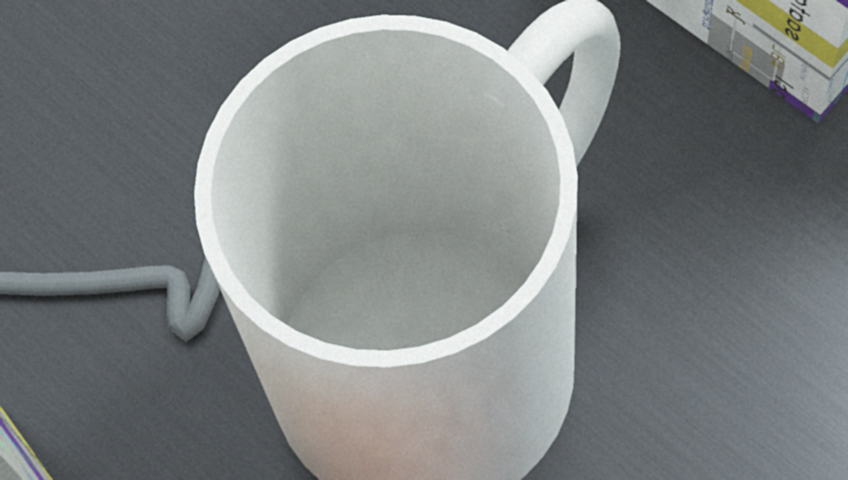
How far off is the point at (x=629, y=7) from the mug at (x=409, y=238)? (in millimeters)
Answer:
85 millimeters
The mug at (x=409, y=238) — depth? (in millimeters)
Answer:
498 millimeters
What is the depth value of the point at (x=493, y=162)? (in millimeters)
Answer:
446 millimeters
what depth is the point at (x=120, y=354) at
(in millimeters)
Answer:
496 millimeters
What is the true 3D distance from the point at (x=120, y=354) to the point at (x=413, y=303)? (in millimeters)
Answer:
72 millimeters
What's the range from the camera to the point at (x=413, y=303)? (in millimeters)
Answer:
492 millimeters
